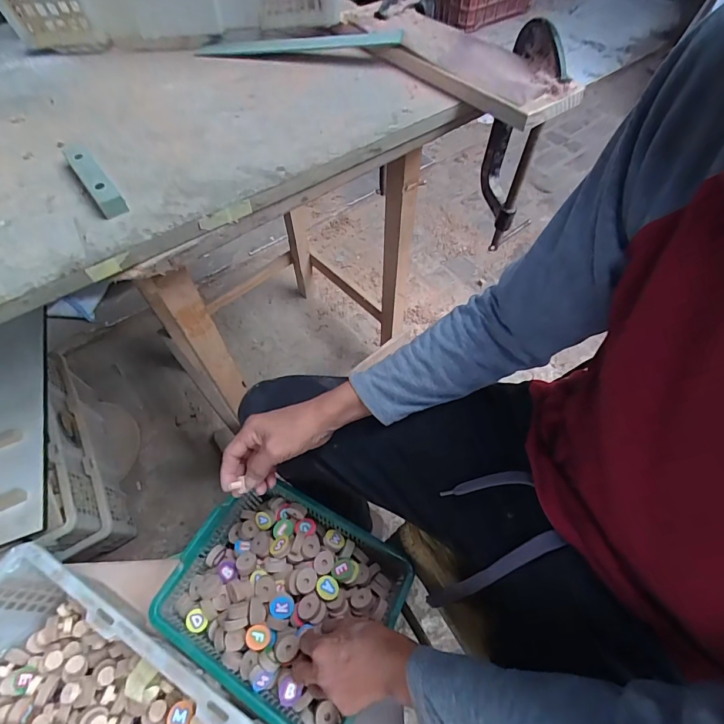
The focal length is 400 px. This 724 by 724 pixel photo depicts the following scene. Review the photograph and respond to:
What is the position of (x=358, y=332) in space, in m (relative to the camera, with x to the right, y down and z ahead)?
(-0.012, -0.090, 1.253)

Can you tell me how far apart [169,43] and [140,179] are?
0.302 m

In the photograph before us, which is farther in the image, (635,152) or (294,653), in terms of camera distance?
(294,653)

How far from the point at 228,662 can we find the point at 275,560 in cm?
12.4

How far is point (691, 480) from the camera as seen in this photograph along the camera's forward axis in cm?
22.3

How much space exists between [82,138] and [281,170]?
21.8 centimetres

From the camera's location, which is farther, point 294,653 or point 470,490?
point 294,653

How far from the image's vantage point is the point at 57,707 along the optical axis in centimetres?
46.2

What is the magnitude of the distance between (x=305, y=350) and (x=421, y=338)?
789mm

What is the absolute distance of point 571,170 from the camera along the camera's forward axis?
164.0 centimetres

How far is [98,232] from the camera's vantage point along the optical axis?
34.9 cm

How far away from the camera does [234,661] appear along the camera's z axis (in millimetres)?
512

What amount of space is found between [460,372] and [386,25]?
1.544ft

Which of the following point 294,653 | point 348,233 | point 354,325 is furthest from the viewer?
point 348,233

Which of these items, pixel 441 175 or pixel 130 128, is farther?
pixel 441 175

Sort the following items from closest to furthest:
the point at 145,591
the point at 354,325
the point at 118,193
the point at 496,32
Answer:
the point at 118,193 < the point at 145,591 < the point at 354,325 < the point at 496,32

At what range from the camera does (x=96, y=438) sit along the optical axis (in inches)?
37.50

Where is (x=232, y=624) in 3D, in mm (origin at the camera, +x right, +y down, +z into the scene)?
(-164, 334, 512)

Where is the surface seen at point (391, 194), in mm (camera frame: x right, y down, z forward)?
(51, -292, 703)

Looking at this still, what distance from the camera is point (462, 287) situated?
52.42 inches

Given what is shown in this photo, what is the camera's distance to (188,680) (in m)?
0.418

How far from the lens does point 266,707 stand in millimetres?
470

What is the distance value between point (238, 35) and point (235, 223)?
13.45 inches
